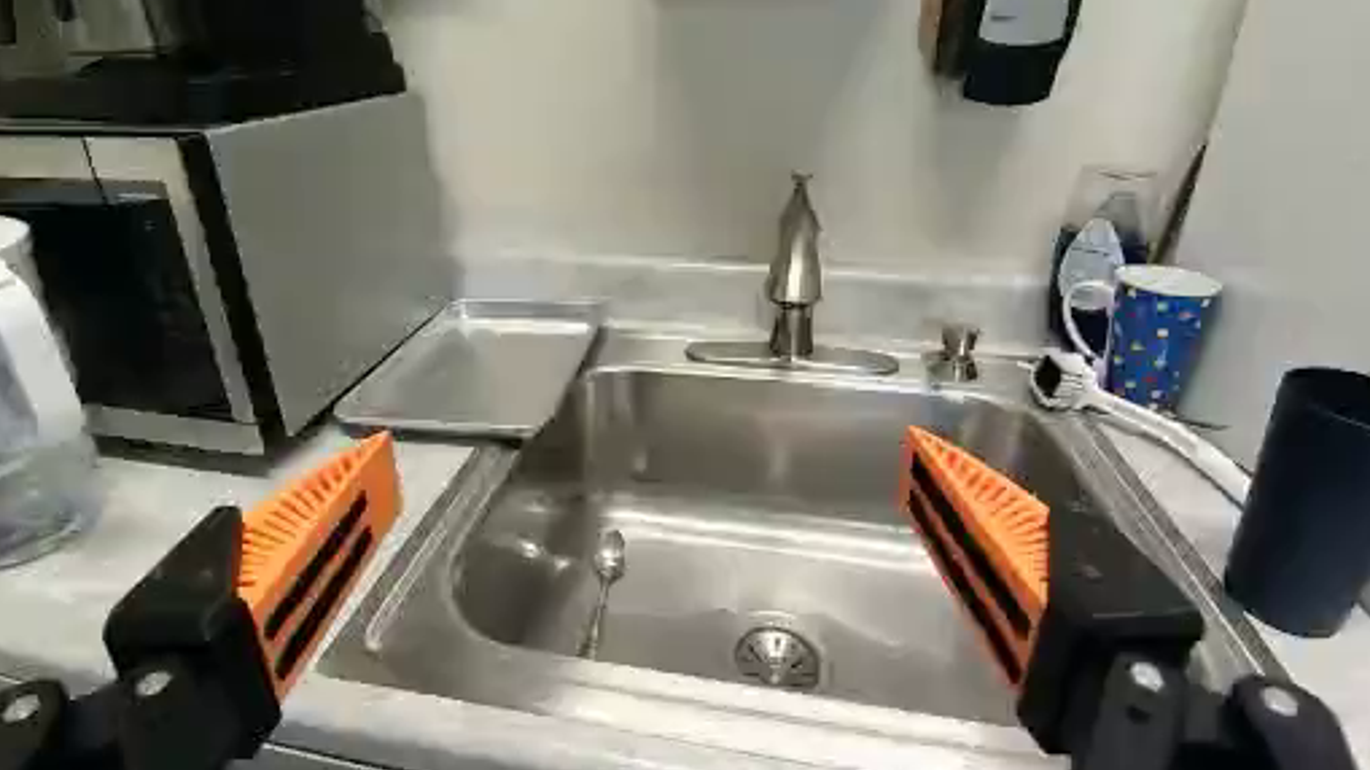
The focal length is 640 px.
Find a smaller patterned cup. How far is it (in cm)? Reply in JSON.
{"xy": [1158, 335], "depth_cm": 64.1}
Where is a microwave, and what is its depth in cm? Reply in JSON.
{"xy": [337, 249], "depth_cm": 66.9}
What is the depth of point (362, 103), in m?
0.70
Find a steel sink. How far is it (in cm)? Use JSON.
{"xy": [701, 531], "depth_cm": 80.2}
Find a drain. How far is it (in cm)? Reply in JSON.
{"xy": [779, 652], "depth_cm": 67.7}
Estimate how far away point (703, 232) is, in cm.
87.8
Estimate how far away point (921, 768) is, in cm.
36.2
